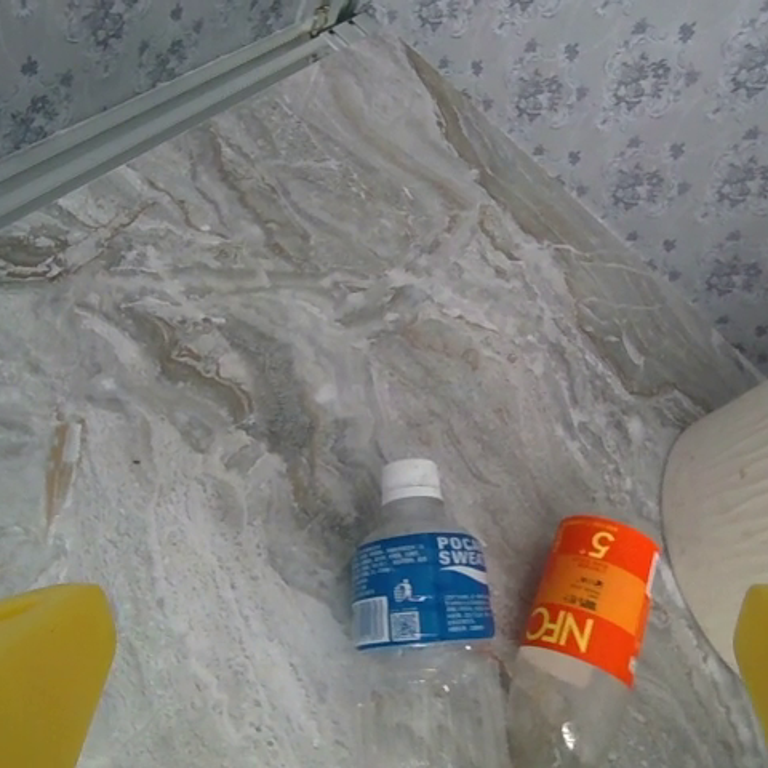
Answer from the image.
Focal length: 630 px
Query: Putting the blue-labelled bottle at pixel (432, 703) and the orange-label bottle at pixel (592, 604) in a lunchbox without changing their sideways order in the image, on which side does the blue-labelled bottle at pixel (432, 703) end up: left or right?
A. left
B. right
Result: A.
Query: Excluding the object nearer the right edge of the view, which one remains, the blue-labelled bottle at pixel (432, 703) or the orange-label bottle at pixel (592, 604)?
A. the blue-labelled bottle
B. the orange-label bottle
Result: A.
